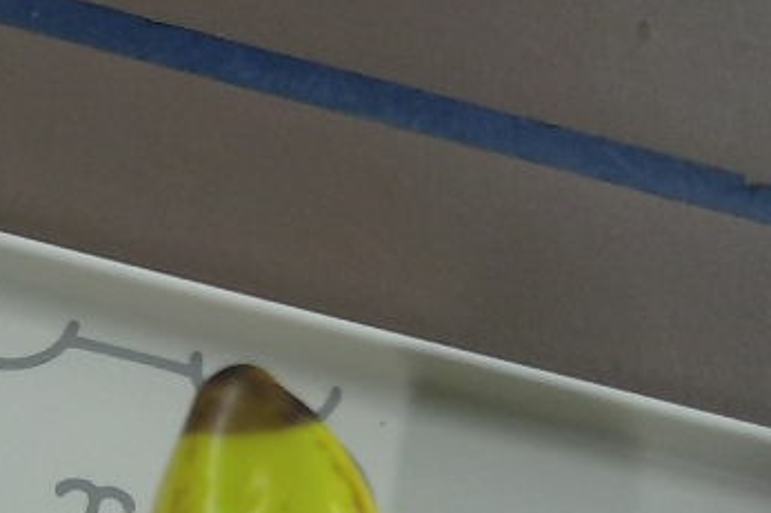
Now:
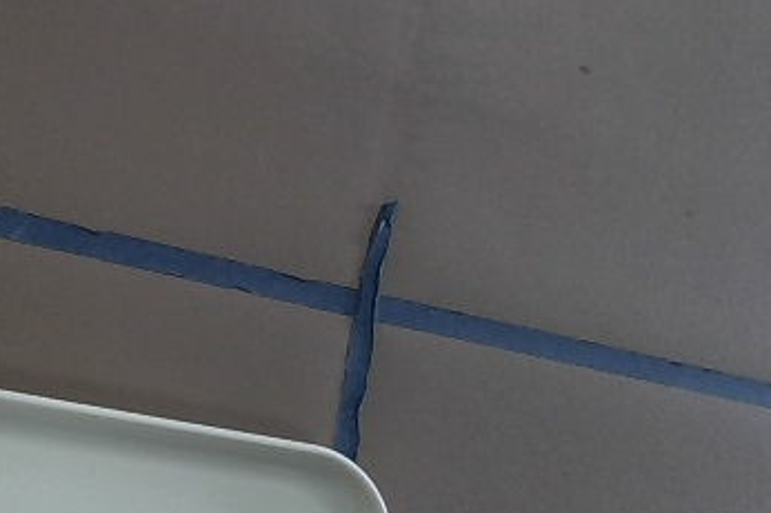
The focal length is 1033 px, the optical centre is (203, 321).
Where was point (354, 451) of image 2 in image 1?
out of view
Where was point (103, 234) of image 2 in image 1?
out of view
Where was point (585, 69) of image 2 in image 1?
out of view
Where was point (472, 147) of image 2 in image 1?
out of view
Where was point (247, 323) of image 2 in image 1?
out of view
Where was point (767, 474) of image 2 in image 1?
out of view
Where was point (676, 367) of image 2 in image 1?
out of view
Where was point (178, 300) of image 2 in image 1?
out of view
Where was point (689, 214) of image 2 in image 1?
out of view
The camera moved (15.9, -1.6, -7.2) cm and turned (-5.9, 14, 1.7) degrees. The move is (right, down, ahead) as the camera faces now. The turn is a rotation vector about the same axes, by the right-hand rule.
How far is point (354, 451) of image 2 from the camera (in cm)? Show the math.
In image 1: out of view, so can't triangulate
Estimated depth ≈ 36.1 cm
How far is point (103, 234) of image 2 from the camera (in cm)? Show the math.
In image 1: out of view, so can't triangulate
Estimated depth ≈ 33.8 cm
